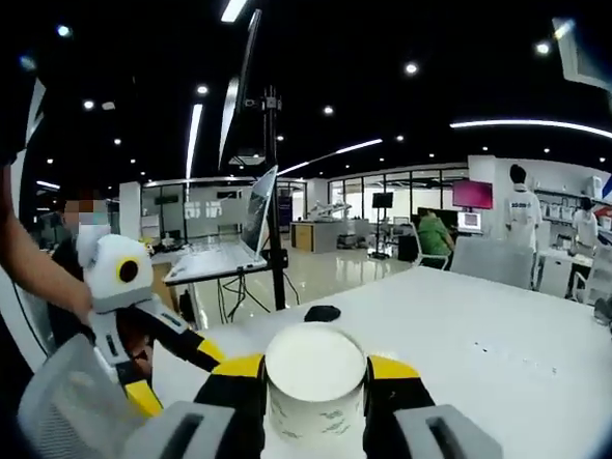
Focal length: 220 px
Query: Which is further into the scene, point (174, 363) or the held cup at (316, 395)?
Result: Point (174, 363)
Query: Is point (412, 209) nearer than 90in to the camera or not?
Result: No
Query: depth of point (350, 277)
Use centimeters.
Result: 313.0cm
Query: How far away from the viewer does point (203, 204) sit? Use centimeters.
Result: 529.0cm
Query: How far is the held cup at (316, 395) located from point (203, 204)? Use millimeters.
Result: 5915mm
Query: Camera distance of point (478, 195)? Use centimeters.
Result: 213.2cm
